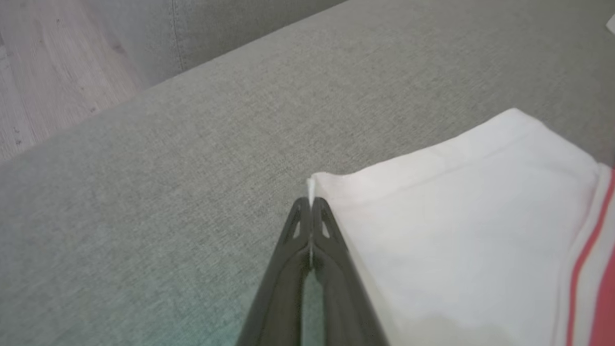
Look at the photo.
[request] Is the spot at pixel 43,51 nearer the camera than the white sleeve at 444,221 is? Reply YES or NO.
[reply] NO
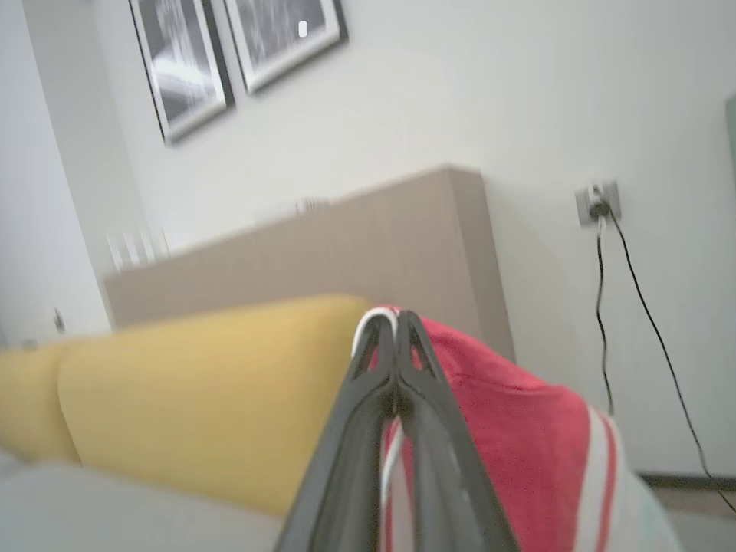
[request] Is the spot at pixel 340,75 nearer the camera than the spot at pixel 678,339 is? Reply YES or NO.
[reply] NO
